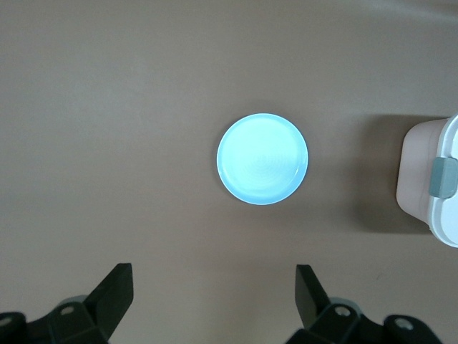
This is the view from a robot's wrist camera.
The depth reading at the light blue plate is 575 millimetres.
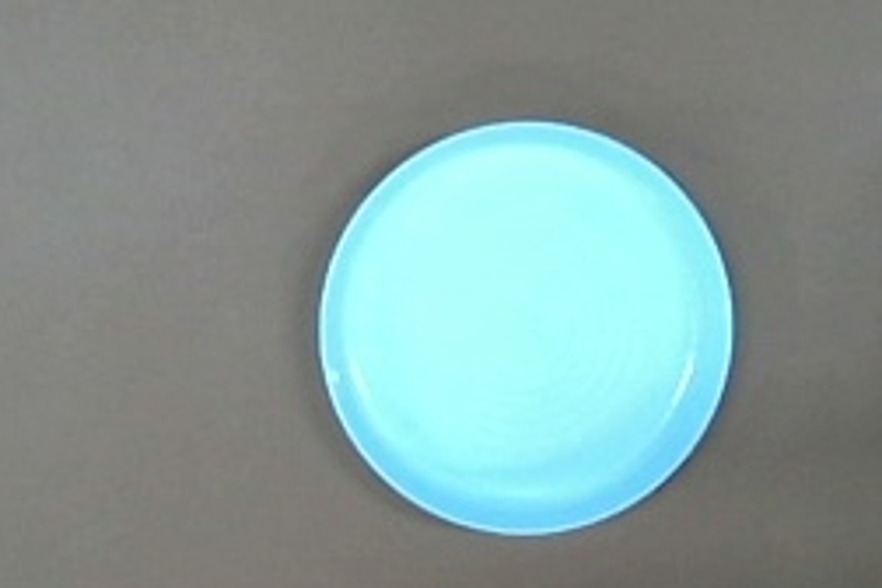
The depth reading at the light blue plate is 623 millimetres.
